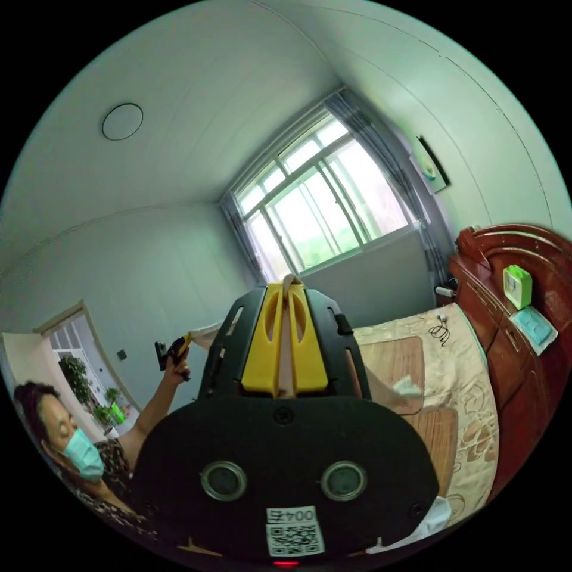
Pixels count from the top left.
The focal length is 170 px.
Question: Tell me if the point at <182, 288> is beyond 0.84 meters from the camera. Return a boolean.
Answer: true

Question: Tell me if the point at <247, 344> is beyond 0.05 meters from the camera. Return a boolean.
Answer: true

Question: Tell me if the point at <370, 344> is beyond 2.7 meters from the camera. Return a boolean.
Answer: false

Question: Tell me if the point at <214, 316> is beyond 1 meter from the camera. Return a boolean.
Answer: true

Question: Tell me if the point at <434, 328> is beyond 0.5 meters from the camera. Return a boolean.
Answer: true

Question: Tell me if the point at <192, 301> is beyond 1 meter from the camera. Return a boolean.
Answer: true

